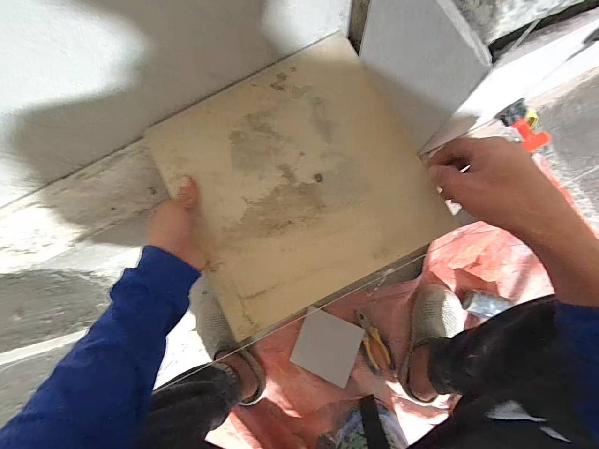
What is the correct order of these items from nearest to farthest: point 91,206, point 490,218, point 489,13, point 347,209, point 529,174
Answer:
point 489,13 → point 529,174 → point 490,218 → point 347,209 → point 91,206

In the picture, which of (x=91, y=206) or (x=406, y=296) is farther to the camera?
(x=406, y=296)

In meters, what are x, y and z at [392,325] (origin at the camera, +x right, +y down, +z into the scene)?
(0.232, 0.252, 0.655)

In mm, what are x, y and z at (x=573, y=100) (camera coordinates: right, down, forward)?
(614, -278, 585)

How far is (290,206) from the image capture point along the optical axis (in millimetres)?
327

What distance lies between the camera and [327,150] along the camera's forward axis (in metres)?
0.332

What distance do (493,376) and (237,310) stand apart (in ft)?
1.150

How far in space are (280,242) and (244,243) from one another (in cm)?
4.4

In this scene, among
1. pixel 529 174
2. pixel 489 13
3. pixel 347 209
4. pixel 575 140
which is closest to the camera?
pixel 489 13

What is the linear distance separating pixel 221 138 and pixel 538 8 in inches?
12.54

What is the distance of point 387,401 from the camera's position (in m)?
0.634

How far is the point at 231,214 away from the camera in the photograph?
328mm

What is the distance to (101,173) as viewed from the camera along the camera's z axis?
1.243 feet

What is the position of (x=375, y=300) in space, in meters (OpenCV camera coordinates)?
(0.194, 0.193, 0.666)

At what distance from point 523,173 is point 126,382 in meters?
0.399

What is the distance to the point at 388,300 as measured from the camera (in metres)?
0.661

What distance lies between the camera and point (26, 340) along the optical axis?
52.5 centimetres

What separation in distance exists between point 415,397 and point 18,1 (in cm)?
83.8

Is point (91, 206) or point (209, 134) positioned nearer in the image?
point (209, 134)

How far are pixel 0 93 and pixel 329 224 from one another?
0.355 meters

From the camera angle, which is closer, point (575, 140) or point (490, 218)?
point (490, 218)

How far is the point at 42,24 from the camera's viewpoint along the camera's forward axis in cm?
21.4

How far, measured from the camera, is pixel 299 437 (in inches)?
24.93
